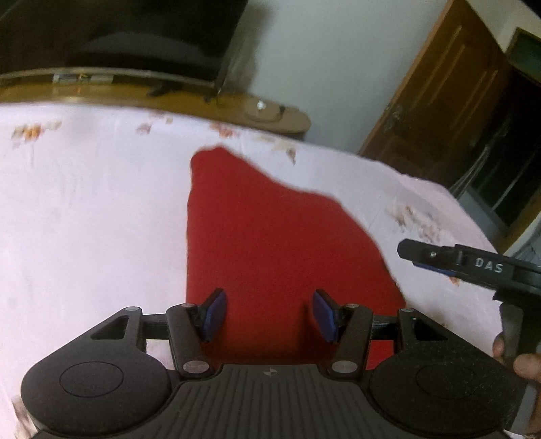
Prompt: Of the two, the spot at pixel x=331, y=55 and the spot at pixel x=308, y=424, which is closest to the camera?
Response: spot at pixel x=308, y=424

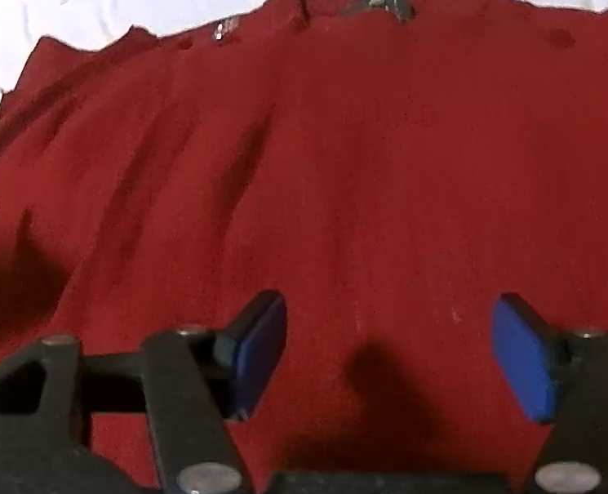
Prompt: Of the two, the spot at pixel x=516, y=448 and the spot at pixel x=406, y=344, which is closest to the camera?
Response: spot at pixel x=516, y=448

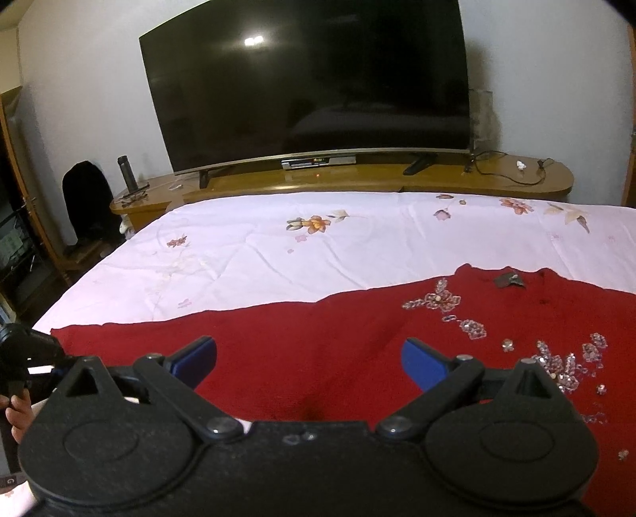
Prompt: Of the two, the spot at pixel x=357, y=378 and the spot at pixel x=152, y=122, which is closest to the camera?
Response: spot at pixel x=357, y=378

